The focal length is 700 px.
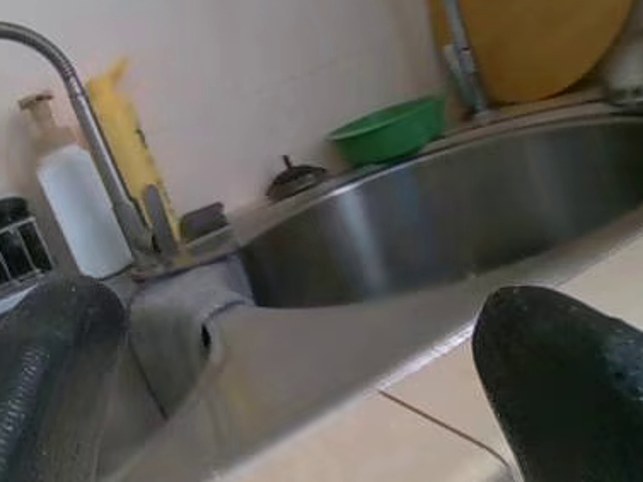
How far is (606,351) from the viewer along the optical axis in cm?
7.7

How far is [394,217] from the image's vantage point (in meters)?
0.743

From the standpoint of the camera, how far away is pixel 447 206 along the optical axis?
0.745 metres

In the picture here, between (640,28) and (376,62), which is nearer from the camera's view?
(640,28)

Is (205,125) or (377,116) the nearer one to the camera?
(205,125)

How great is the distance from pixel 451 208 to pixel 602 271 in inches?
16.80

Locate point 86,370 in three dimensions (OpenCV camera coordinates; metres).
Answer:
(-0.029, 0.016, 0.082)

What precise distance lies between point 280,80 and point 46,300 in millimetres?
753

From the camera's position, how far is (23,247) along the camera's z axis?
626 millimetres

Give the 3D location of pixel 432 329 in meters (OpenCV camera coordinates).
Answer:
(0.051, 0.042, 0.330)

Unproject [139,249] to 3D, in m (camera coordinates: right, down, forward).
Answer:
(-0.167, 0.008, 0.619)

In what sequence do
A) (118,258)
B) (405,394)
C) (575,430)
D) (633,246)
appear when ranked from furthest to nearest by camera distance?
(118,258)
(633,246)
(405,394)
(575,430)

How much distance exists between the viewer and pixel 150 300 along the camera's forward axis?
0.553 m

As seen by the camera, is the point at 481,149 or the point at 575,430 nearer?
the point at 575,430

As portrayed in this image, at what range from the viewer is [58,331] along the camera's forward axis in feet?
0.253

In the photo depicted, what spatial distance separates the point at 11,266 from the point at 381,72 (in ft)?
1.630

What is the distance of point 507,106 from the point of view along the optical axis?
819mm

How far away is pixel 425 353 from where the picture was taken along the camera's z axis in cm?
30.1

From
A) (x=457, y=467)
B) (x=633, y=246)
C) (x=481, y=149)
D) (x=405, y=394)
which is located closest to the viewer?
(x=457, y=467)

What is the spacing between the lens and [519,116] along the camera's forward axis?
0.756 meters

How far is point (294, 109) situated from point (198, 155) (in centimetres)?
13.2

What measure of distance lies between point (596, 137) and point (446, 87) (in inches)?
10.96

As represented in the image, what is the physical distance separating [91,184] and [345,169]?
29.5 centimetres
